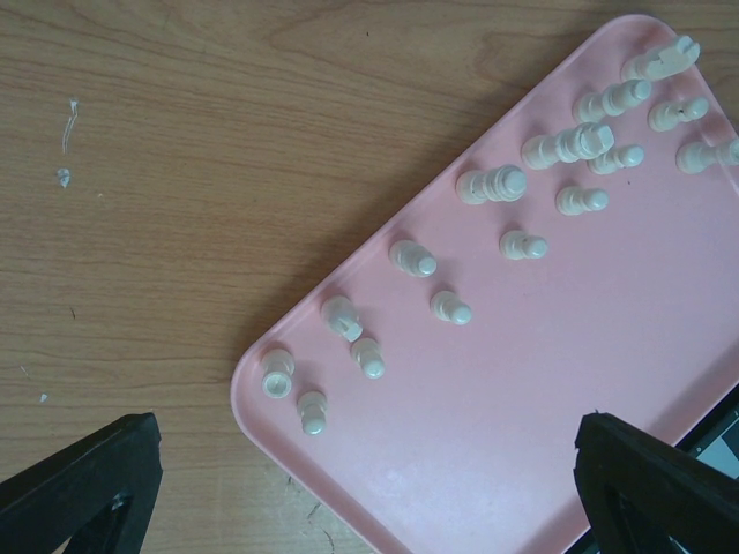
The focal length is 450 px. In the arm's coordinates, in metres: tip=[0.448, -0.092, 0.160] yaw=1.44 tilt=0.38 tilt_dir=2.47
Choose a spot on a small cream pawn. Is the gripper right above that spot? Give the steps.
Small cream pawn: pixel (575, 201)
Where the gripper would land: (314, 316)
Offset right in the image: about 0.139 m
Offset up in the image: about 0.059 m
Image right, in the arm's axes = (cos(yaw), sin(yaw)) = (cos(1.44), sin(1.44)) = (0.130, 0.991)
Image up, in the arm's axes = (-sin(yaw), cos(yaw)) = (-0.991, 0.130)
Move = offset right * image right + offset up * image up = 0.139 * (0.130, 0.991) + 0.059 * (-0.991, 0.130) = (-0.040, 0.145) m
Target = tip + move = (0.448, -0.092) + (-0.040, 0.145) = (0.408, 0.053) m
Length of the move = sqrt((-0.040)^2 + 0.145^2) = 0.150 m
Lined up (within 0.02 m)? 0.150 >= 0.02, so no
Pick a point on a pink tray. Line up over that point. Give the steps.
Pink tray: pixel (445, 455)
Where the gripper would land: (314, 316)
Offset right in the image: about 0.075 m
Offset up in the image: about -0.085 m
Image right, in the arm's axes = (cos(yaw), sin(yaw)) = (cos(1.44), sin(1.44)) = (0.130, 0.991)
Image up, in the arm's axes = (-sin(yaw), cos(yaw)) = (-0.991, 0.130)
Move = offset right * image right + offset up * image up = 0.075 * (0.130, 0.991) + (-0.085) * (-0.991, 0.130) = (0.094, 0.063) m
Target = tip + move = (0.448, -0.092) + (0.094, 0.063) = (0.542, -0.029) m
Length of the move = sqrt(0.094^2 + 0.063^2) = 0.113 m
Lined up before moving (within 0.02 m)? 0.113 >= 0.02, so no
